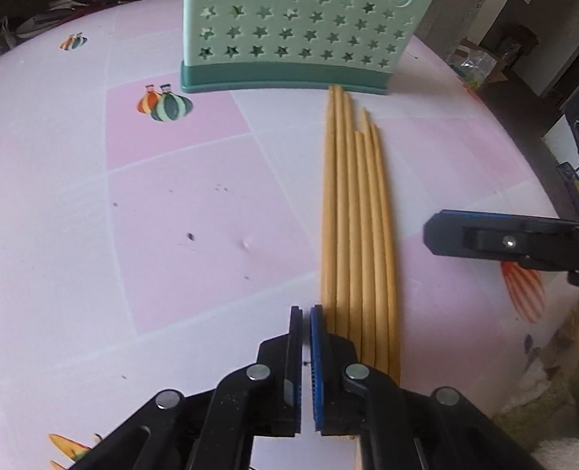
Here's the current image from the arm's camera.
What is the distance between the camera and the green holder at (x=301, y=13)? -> 15.5 cm.
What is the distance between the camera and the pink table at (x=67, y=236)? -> 12.1 cm.
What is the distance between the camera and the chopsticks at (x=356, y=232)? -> 15.5 cm.
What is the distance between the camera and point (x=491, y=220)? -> 9.8 cm.
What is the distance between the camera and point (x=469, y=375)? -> 12.8 cm.
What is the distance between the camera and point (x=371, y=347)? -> 12.6 cm.
